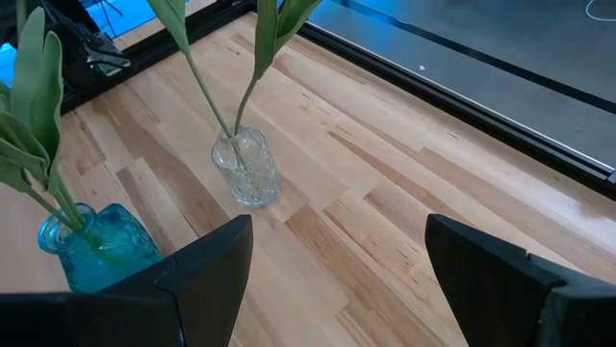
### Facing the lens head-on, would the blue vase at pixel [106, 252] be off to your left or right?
right

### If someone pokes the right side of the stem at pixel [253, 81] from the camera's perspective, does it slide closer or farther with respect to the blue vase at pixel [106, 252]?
closer

